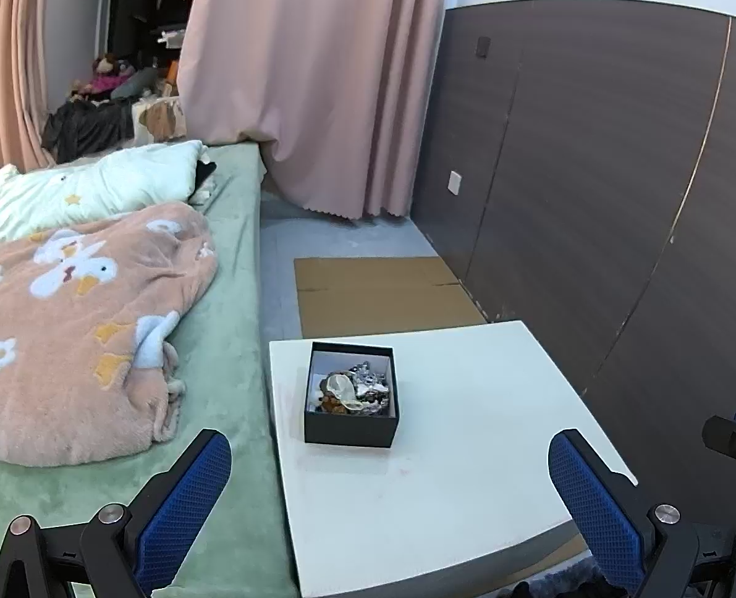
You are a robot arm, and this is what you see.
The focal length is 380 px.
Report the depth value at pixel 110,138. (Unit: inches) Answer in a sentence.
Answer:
Measured from the camera, pixel 110,138 is 54.3 in away.
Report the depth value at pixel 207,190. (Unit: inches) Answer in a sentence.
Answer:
Measured from the camera, pixel 207,190 is 38.2 in away.
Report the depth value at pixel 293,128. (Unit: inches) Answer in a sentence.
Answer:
Measured from the camera, pixel 293,128 is 61.2 in away.
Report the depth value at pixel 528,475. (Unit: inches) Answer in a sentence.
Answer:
Measured from the camera, pixel 528,475 is 15.6 in away.
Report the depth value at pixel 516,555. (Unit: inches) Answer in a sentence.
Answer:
Measured from the camera, pixel 516,555 is 14.4 in away.
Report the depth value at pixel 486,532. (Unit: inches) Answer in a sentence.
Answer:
Measured from the camera, pixel 486,532 is 13.2 in away.
